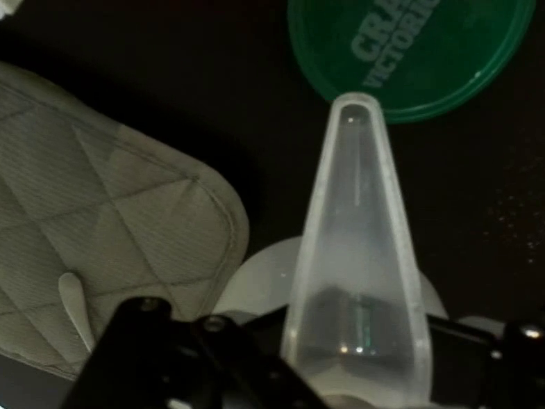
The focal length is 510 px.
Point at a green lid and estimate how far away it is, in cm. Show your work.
Position in the image: (409, 55)
Endpoints: (297, 61), (508, 61)
Apparent size = 508 − 297 = 211 px
Actual size ≈ 8.0 cm
Depth = focal length × actual size ÷ apparent size = 510 × 8.0 ÷ 211 = 19.3 cm
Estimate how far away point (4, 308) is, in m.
0.321
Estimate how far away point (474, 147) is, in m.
0.217
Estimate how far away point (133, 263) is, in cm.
27.2
